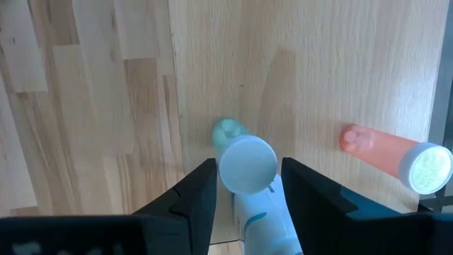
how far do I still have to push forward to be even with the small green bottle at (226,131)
4.3 centimetres
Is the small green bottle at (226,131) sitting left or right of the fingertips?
left
